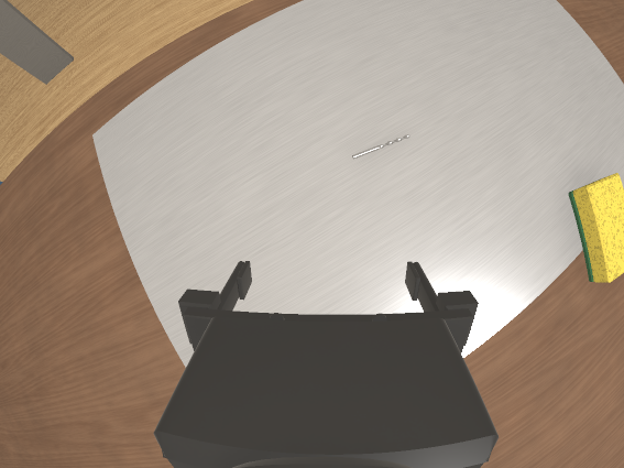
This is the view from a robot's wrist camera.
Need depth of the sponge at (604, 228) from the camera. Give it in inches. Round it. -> 7 inches
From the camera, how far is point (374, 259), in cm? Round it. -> 22 centimetres
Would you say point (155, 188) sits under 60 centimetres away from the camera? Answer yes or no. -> Yes
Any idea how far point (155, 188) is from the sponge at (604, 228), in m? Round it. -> 0.39 metres
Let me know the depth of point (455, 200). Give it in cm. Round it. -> 22 centimetres
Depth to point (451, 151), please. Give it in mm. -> 225 millimetres
